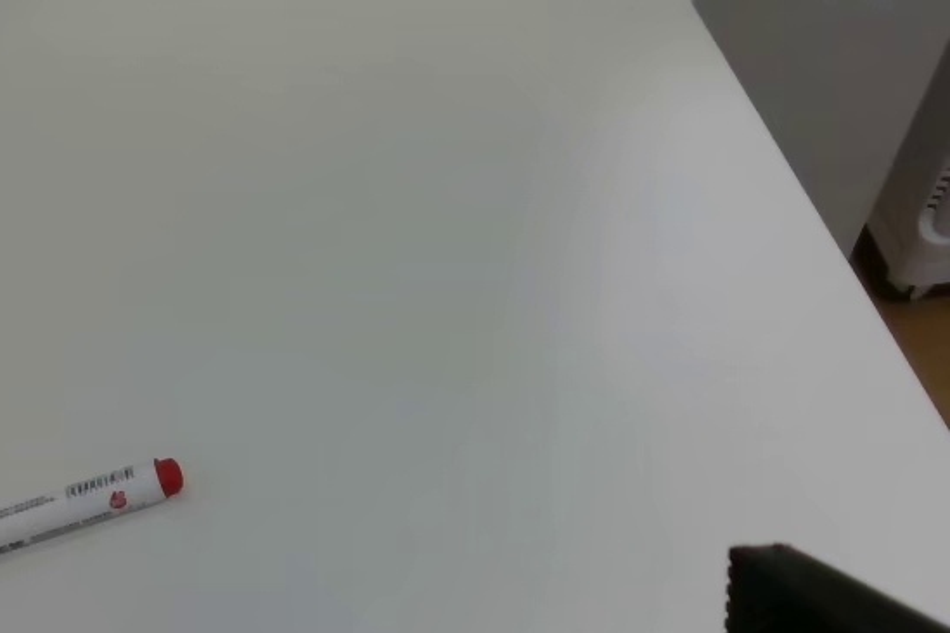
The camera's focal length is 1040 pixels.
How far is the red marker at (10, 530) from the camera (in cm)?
40.6
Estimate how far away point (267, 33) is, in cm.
60.4
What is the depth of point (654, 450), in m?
0.411
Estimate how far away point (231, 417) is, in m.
0.434
